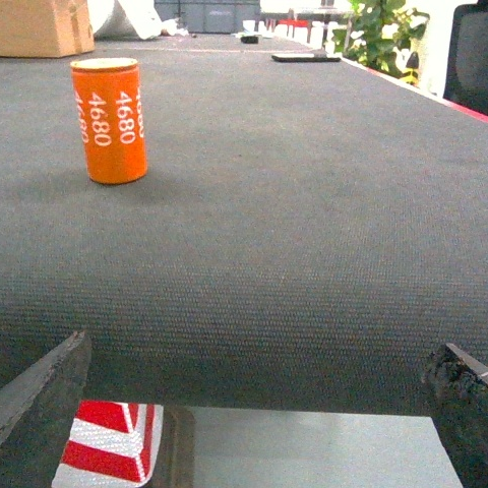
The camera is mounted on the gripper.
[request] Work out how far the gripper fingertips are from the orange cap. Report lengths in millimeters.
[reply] 230
